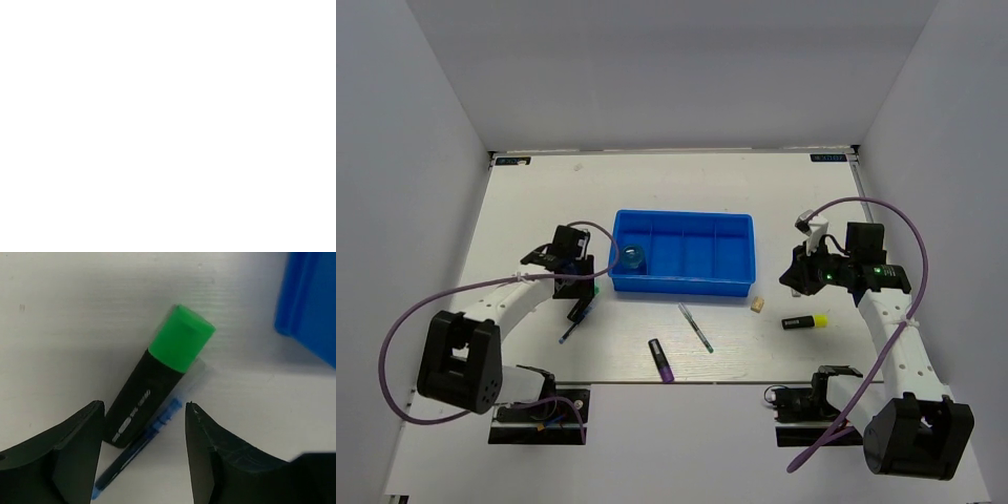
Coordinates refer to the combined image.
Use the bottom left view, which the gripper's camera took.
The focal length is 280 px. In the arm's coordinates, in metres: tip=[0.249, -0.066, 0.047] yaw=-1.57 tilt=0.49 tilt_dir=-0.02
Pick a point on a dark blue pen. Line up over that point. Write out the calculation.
Dark blue pen: pixel (138, 449)
Spot straight below the gripper: (144, 386)
Gap right in the image ≈ -0.005 m
Gap up in the image ≈ -0.055 m
Image right, in the arm's axes = (cos(yaw), sin(yaw)) = (cos(-1.57), sin(-1.57)) = (0.001, -1.000)
Image up, in the arm's axes = (-sin(yaw), cos(yaw)) = (1.000, 0.001)
Move = gap right · image right + gap up · image up = -0.005 · (0.001, -1.000) + (-0.055) · (1.000, 0.001) = (-0.055, 0.005) m
Goal = tip + move = (0.249, -0.066) + (-0.055, 0.005) = (0.194, -0.061) m
Distance to move = √((-0.055)² + 0.005²) = 0.055 m
Lined up already (within 0.02 m)? 0.055 ≥ 0.02, so no
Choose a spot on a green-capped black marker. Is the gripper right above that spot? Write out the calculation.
Green-capped black marker: pixel (160, 365)
Spot straight below the gripper: (144, 386)
Gap right in the image ≈ 0.010 m
Gap up in the image ≈ 0.014 m
Image right, in the arm's axes = (cos(yaw), sin(yaw)) = (cos(-1.57), sin(-1.57)) = (0.001, -1.000)
Image up, in the arm's axes = (-sin(yaw), cos(yaw)) = (1.000, 0.001)
Move = gap right · image right + gap up · image up = 0.010 · (0.001, -1.000) + 0.014 · (1.000, 0.001) = (0.014, -0.010) m
Goal = tip + move = (0.249, -0.066) + (0.014, -0.010) = (0.263, -0.076) m
Distance to move = √(0.014² + (-0.010)²) = 0.017 m
Lined up (within 0.02 m)? 0.017 < 0.02, so yes
